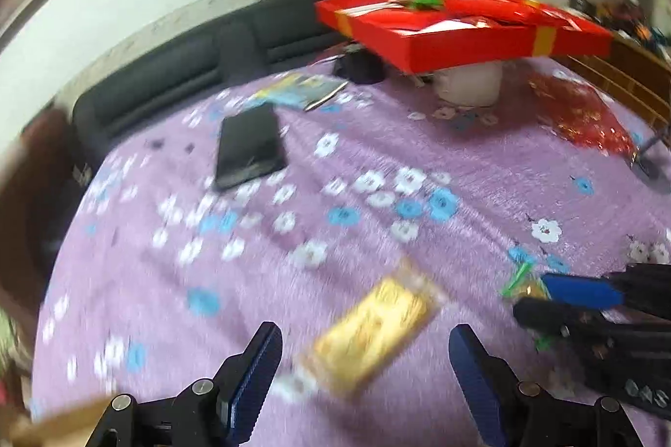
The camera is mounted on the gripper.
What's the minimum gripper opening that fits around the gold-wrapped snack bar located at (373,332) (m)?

0.039 metres

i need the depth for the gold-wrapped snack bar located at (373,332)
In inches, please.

6.5 inches

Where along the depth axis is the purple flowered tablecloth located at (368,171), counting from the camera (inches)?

9.7 inches

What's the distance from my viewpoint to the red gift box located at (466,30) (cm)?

15.3 centimetres

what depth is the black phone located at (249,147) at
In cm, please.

29.3 centimetres

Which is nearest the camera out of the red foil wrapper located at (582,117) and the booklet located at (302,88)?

The red foil wrapper

